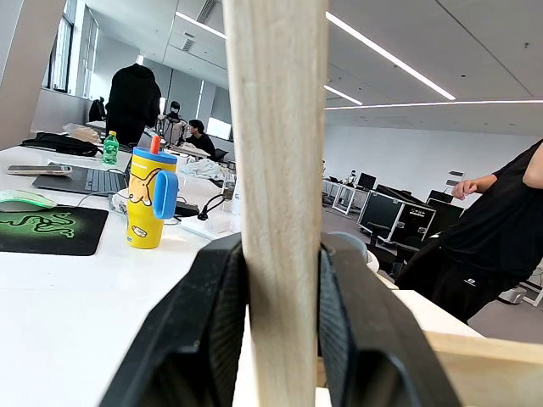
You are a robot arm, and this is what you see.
Question: How far off is pixel (263,144) from whoever took this picture? Give it in inches. Digits only.
Answer: 2.7

Question: What's the distance to pixel (120,228) from the camera position? Give it in inches. Digits only.
Answer: 24.8

Question: Depth estimate for pixel (155,243), please. Give it in inches. Digits only.
Answer: 22.9

Question: How do pixel (166,204) and pixel (299,267) compare, which is closer to the camera?
Answer: pixel (299,267)

